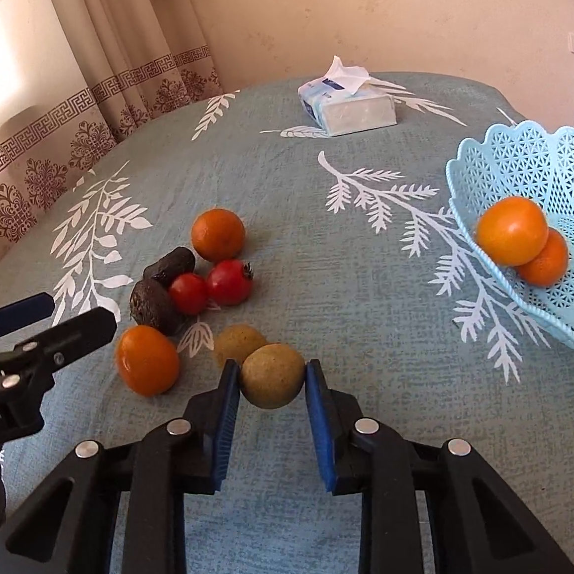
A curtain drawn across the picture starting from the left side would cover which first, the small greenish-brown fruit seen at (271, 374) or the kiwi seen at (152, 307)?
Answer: the kiwi
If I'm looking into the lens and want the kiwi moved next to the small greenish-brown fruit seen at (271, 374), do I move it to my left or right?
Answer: left
